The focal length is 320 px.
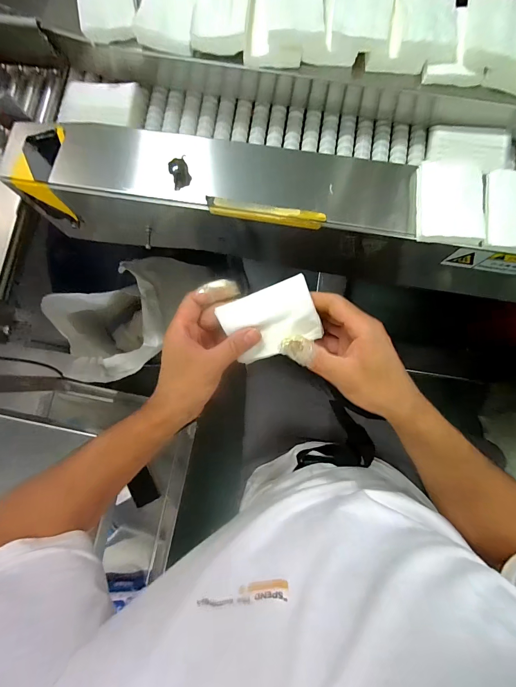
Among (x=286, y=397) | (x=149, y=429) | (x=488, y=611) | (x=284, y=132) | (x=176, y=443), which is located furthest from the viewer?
(x=176, y=443)

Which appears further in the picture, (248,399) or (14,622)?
(248,399)

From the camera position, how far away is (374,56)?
15.75 inches

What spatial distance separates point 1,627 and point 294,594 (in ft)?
0.661

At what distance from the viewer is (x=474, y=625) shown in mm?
194

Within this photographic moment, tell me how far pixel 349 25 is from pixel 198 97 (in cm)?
22.9

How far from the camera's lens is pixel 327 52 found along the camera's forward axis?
1.330 feet

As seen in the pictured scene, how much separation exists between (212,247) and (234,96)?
1.278 ft

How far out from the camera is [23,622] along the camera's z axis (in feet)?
0.722

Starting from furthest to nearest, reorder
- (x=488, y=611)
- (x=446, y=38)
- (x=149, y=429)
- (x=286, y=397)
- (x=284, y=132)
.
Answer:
(x=286, y=397) > (x=284, y=132) > (x=446, y=38) > (x=149, y=429) > (x=488, y=611)

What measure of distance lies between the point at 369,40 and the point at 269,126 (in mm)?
160

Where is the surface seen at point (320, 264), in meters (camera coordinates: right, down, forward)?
(0.182, -0.230, 0.916)

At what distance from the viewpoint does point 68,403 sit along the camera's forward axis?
3.164ft

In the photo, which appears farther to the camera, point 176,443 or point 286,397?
point 176,443

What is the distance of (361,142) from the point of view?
1.574ft

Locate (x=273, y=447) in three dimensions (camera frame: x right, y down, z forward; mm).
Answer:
(32, 215, 653)

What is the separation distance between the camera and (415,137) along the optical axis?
1.573ft

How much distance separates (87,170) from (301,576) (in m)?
0.681

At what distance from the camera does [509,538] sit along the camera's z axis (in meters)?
0.326

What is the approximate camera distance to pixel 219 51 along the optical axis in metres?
0.412

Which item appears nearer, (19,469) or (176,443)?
(19,469)

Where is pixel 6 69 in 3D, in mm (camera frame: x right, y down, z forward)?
(-389, -425, 490)

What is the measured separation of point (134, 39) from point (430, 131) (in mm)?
433
